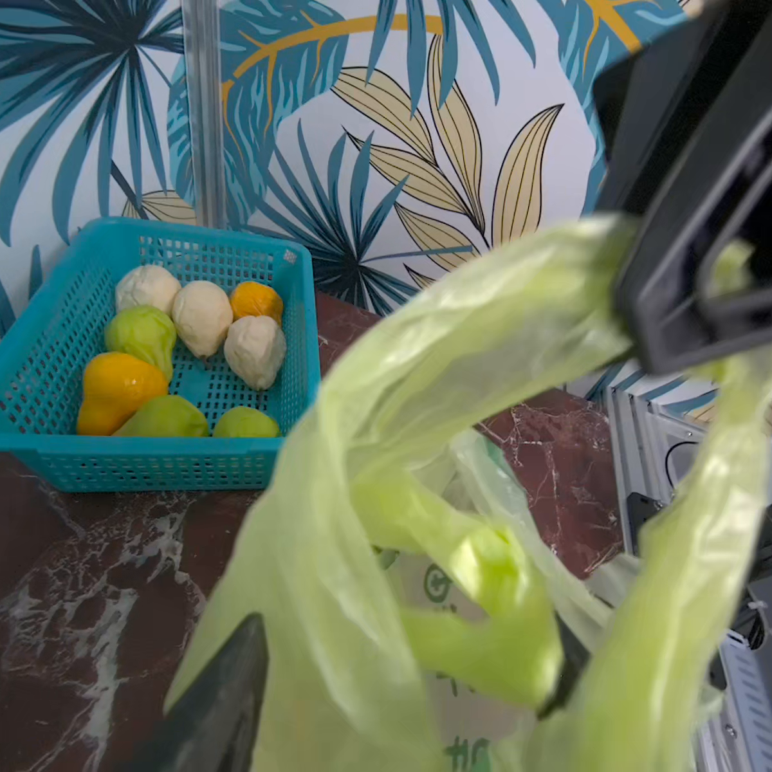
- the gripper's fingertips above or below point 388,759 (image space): Above
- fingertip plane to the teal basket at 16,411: 0.247 m
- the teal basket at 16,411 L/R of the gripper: Left
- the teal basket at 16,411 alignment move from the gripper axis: 0.316 m left / 0.092 m down
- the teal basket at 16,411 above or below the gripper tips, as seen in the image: Above
